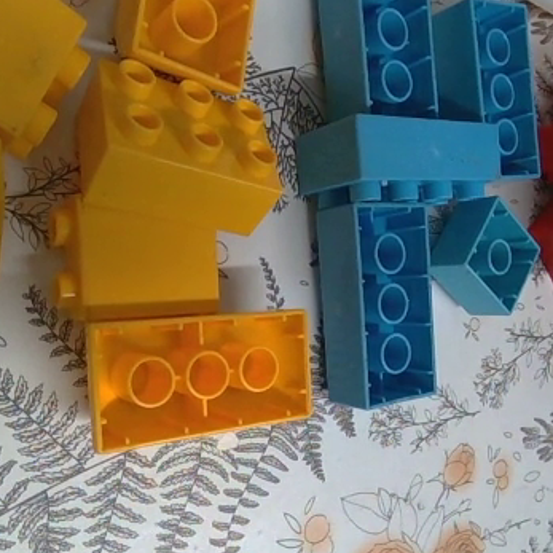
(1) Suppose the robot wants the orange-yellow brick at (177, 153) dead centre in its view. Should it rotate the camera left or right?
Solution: left
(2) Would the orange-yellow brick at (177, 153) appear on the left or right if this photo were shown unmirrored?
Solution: left
